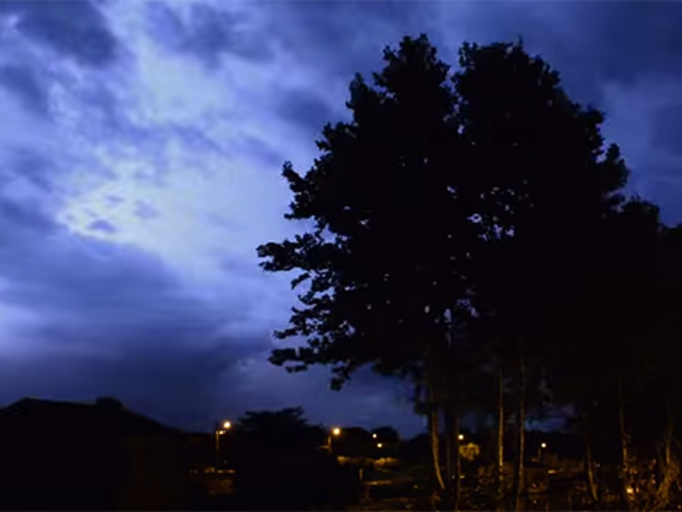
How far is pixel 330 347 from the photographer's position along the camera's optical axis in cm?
1505

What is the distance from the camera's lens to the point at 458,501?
14817mm

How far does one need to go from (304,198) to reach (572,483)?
45.3ft

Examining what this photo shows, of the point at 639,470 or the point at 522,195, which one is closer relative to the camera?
the point at 522,195

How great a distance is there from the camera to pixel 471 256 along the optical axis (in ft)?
49.9

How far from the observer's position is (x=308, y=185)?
15.2 meters

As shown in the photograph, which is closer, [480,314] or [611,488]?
[480,314]

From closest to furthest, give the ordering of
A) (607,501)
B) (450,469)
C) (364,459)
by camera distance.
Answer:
(450,469), (607,501), (364,459)

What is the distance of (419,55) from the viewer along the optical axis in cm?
1546

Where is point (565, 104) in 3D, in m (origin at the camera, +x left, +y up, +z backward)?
(-4.48, 3.02, -16.21)

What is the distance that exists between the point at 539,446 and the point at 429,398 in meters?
24.2

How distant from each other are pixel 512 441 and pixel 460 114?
675cm

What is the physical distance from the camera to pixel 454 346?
1505 cm

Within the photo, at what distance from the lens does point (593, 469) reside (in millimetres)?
20454

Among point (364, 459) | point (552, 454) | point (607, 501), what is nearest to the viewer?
point (607, 501)

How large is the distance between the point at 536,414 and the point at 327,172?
23.9 feet

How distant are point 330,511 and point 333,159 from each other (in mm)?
8553

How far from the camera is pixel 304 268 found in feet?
49.9

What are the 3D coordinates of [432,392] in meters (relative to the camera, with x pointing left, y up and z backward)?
(-1.66, -2.47, -14.88)

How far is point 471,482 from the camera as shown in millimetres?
15990

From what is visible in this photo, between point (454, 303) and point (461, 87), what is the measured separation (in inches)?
171

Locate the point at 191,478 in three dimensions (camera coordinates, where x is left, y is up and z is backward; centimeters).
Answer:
(329, -490, -1858)

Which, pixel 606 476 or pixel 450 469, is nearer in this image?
pixel 450 469
